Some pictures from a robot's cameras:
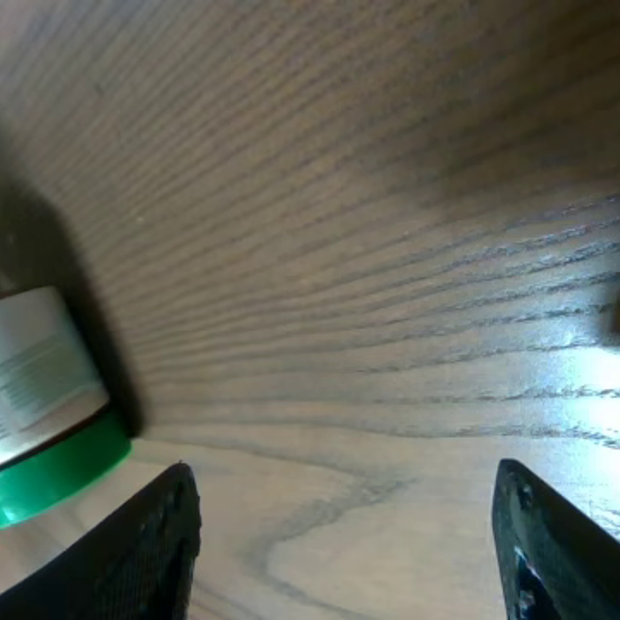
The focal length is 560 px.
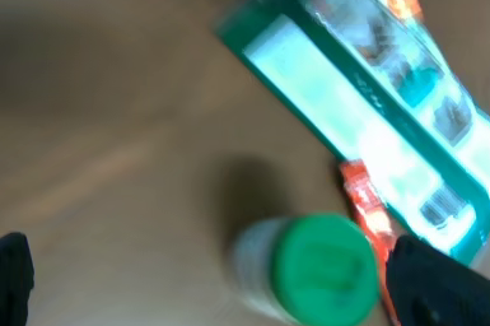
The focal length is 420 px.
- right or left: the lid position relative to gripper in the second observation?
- right
